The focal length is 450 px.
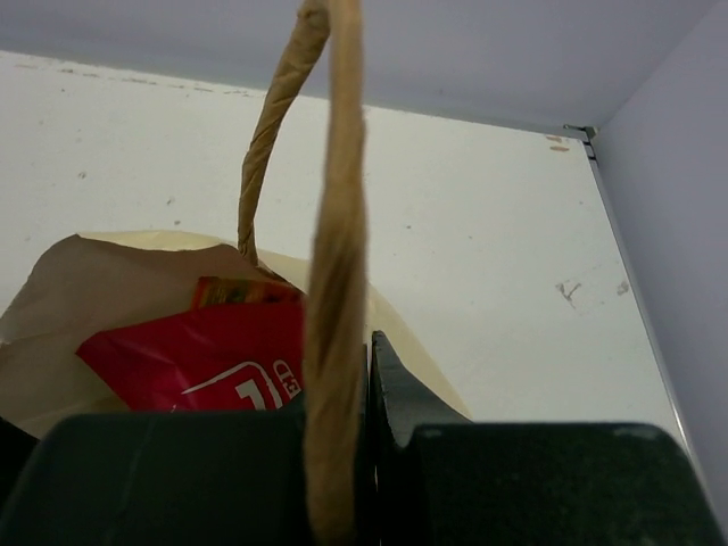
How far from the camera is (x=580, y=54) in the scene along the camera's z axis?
581 millimetres

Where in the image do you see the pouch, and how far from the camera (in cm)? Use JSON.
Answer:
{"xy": [193, 355], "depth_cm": 20.0}

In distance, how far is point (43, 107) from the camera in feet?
1.56

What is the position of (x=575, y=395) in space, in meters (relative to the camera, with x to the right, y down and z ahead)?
(0.211, 0.120, 0.464)

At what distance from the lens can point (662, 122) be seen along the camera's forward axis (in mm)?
587

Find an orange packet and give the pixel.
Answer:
[245,292]

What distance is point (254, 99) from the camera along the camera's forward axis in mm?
549

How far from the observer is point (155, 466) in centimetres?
3.2

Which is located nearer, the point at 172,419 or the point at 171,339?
the point at 172,419

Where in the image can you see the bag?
[68, 284]

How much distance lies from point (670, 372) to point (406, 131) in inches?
17.21

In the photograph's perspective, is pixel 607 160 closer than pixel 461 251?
No

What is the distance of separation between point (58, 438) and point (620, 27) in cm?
69.7

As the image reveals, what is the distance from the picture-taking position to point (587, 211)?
593 millimetres

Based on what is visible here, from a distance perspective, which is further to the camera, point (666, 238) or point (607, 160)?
point (607, 160)

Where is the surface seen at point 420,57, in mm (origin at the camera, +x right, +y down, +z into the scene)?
(61, -288, 575)

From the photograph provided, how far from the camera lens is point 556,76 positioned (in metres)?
0.61

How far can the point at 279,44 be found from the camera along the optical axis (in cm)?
55.0

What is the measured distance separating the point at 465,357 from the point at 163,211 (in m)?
0.34

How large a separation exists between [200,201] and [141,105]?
0.15 metres
